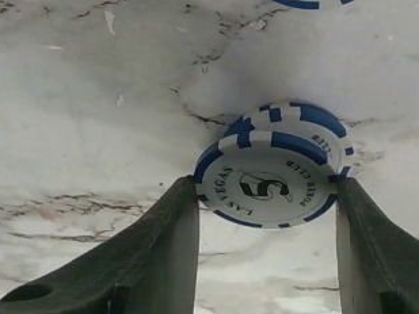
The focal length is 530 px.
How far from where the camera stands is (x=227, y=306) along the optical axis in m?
0.240

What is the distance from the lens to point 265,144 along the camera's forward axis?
0.133m

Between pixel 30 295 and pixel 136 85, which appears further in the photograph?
pixel 136 85

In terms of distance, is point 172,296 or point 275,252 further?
point 275,252

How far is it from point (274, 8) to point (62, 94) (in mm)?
63

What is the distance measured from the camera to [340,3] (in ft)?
0.410

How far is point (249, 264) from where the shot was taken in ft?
0.704

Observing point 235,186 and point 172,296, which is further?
point 235,186

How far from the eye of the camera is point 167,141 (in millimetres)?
164

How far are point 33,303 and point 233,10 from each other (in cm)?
8.4

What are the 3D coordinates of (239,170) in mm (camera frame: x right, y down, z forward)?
(8, 4, 140)

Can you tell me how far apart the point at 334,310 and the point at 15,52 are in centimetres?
17.6

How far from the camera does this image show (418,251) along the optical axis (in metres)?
0.088

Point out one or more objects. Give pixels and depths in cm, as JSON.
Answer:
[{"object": "white-and-blue chip", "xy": [265, 176], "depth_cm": 14.1}]

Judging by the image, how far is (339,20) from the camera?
13.0cm

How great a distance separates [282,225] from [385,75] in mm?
53

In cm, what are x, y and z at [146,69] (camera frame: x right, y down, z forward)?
(-1.6, -2.3, 14.4)

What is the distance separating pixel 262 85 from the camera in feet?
0.481
